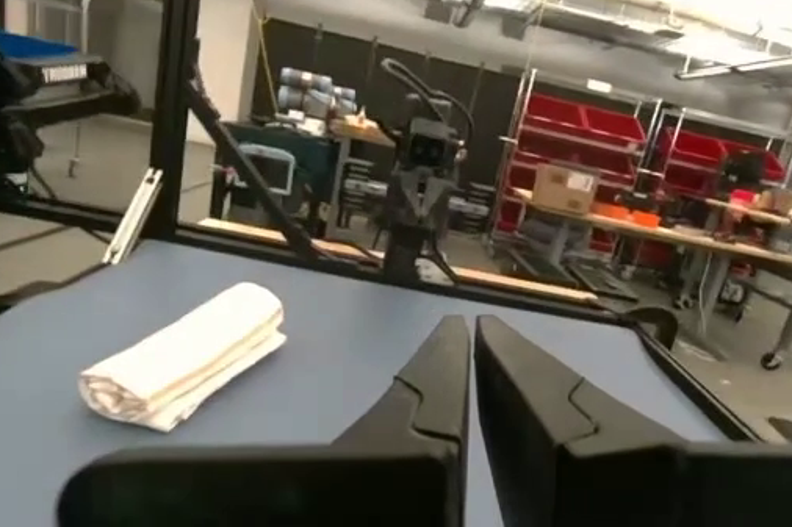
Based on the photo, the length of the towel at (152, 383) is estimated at 0.6 feet.
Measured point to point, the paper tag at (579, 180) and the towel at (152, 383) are 8.4 feet apart.
